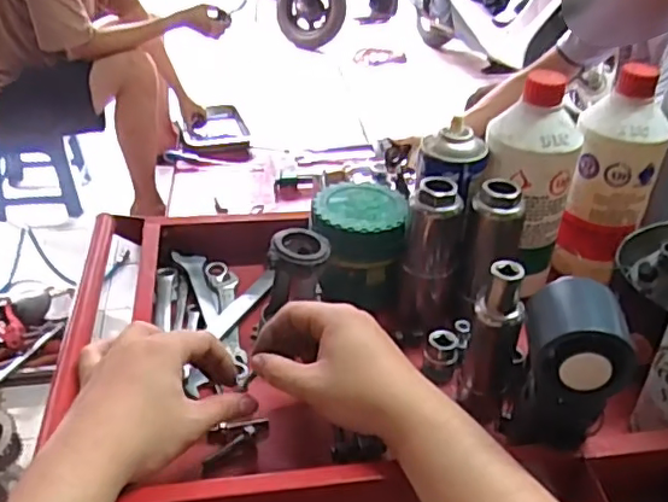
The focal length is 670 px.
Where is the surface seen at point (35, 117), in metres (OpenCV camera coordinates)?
(-0.917, -0.409, 2.057)

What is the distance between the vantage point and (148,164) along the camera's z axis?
199.3 centimetres

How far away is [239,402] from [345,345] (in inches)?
3.82

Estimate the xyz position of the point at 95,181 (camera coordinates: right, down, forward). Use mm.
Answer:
(-864, -251, 2429)

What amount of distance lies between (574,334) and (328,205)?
12.21 inches

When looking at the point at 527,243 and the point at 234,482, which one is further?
the point at 527,243

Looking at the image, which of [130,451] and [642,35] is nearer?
[130,451]

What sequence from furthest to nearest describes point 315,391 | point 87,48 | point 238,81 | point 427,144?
point 238,81 > point 87,48 > point 427,144 > point 315,391

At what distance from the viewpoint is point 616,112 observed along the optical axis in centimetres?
63.9

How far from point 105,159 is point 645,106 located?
2.151 meters

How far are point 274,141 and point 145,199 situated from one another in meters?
0.473

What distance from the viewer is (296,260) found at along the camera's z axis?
56.2 cm

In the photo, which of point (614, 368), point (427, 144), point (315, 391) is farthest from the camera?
point (427, 144)

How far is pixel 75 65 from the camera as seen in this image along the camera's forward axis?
6.423 ft

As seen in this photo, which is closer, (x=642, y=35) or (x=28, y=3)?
(x=642, y=35)

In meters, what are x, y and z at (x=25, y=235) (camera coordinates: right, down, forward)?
(-0.886, -0.043, 1.926)

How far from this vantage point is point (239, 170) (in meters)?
2.058

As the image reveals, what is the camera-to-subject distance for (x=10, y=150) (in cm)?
214.5

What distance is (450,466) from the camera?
39.8 cm

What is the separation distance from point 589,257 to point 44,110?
180.7cm

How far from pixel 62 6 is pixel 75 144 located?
2.480 feet

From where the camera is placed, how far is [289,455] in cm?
52.7

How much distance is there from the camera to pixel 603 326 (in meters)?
0.404
